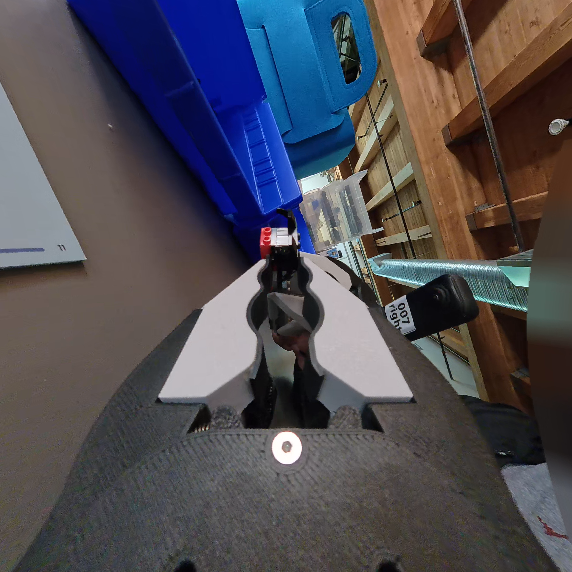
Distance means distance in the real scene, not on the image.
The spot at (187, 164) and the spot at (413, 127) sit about 4.28 m from each other.
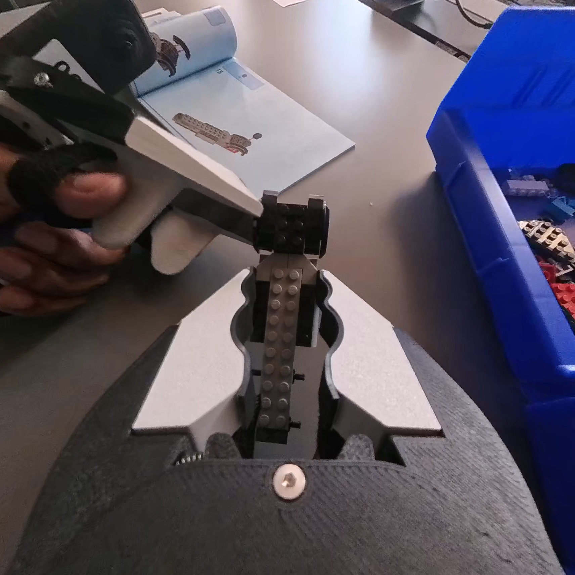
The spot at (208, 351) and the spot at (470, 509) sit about 0.07 m from each other.
